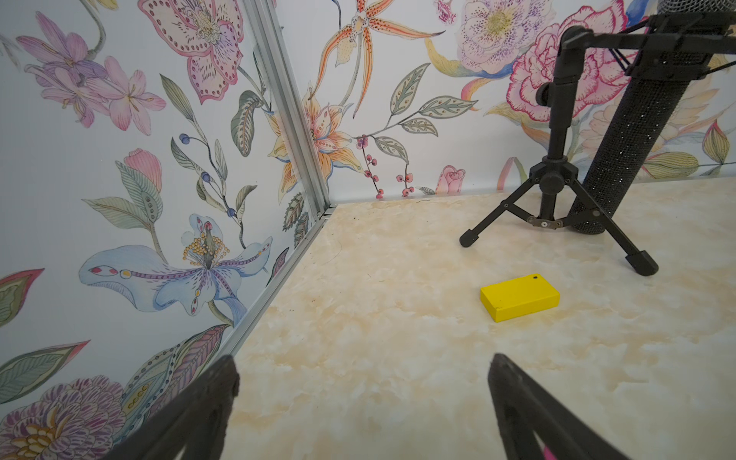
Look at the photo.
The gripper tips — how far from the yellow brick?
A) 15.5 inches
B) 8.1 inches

B)

